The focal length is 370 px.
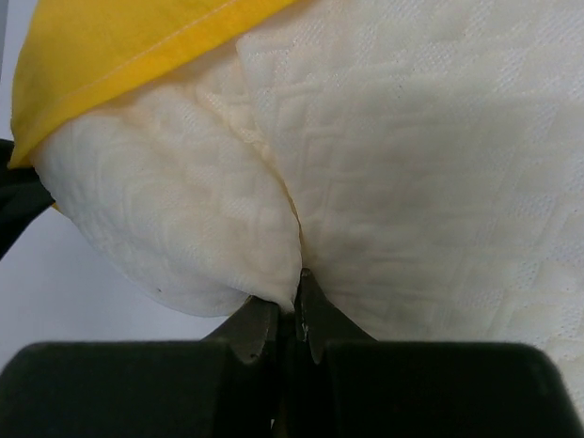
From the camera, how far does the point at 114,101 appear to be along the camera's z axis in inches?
5.44

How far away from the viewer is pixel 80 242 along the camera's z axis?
34.2 centimetres

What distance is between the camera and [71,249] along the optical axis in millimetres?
350

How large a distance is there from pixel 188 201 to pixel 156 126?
0.033 metres

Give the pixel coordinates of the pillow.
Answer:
(412, 161)

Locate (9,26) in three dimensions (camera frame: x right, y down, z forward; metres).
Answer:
(-0.322, -0.220, 0.419)

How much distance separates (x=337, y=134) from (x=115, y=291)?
0.260 m

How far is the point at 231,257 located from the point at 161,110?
0.062m

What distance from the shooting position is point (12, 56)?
412 millimetres

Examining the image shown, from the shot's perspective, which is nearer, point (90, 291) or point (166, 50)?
point (166, 50)

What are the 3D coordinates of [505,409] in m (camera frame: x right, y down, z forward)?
(0.018, 0.016, 0.030)

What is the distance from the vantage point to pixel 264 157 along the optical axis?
0.145 m

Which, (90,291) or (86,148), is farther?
(90,291)

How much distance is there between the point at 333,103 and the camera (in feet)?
0.438

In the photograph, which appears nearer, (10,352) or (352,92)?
(352,92)

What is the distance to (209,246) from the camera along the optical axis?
4.93 inches

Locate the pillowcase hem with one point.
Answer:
(110,47)

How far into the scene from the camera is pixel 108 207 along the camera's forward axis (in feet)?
0.446

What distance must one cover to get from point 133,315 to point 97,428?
0.301 metres
